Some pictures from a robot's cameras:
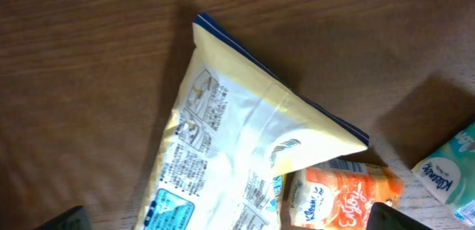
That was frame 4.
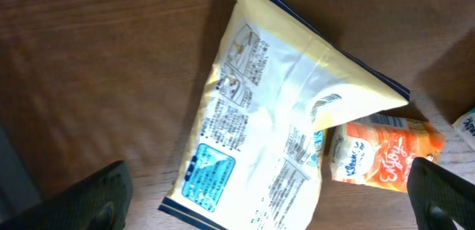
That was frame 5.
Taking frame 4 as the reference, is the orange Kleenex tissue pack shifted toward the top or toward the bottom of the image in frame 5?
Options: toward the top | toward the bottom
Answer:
toward the top
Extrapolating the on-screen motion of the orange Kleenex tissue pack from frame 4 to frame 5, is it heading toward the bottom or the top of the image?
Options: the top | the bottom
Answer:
the top
